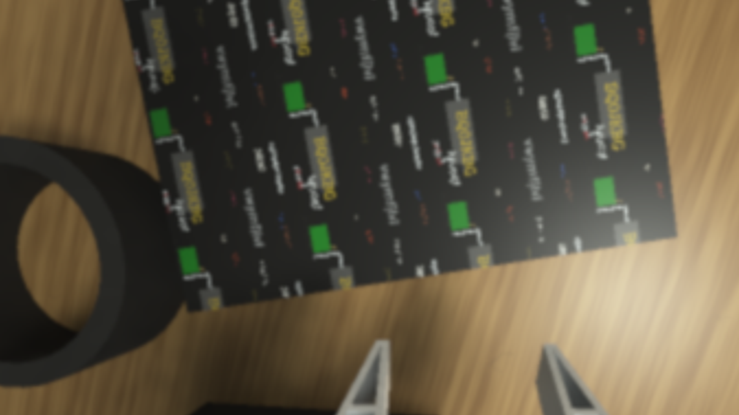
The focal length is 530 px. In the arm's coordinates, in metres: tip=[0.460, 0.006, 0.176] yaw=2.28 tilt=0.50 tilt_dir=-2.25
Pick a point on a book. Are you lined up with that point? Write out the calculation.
Book: pixel (406, 93)
Spot straight below the gripper: (465, 309)
Error right in the picture ≈ -0.025 m
Error up in the picture ≈ 0.086 m
Picture right, in the arm's axes = (cos(yaw), sin(yaw)) = (cos(2.28), sin(2.28)) = (-0.651, 0.759)
Picture up, in the arm's axes = (-sin(yaw), cos(yaw)) = (-0.759, -0.651)
Move = error right × picture right + error up × picture up = -0.025 × (-0.651, 0.759) + 0.086 × (-0.759, -0.651) = (-0.049, -0.075) m
Target = tip + move = (0.460, 0.006) + (-0.049, -0.075) = (0.411, -0.069) m
Length of the move = √((-0.049)² + (-0.075)²) = 0.090 m
Lined up (within 0.02 m)? 0.090 ≥ 0.02, so no
